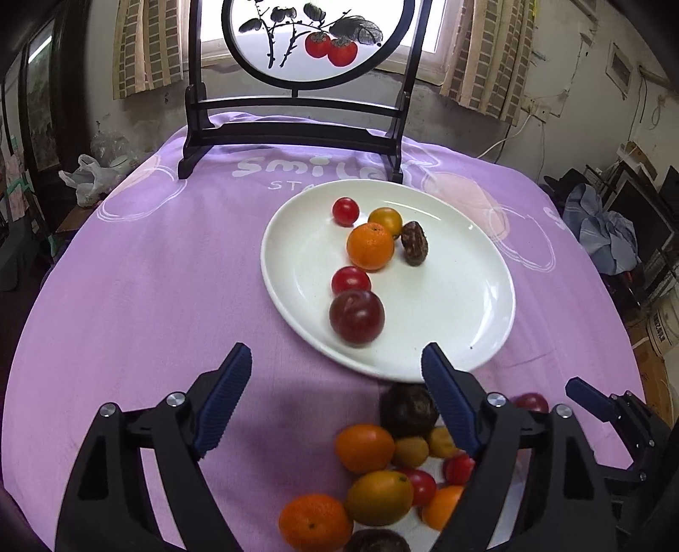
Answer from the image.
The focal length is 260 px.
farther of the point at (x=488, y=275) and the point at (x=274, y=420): The point at (x=488, y=275)
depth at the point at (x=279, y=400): 17.0 centimeters
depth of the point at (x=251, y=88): 77.1 centimeters
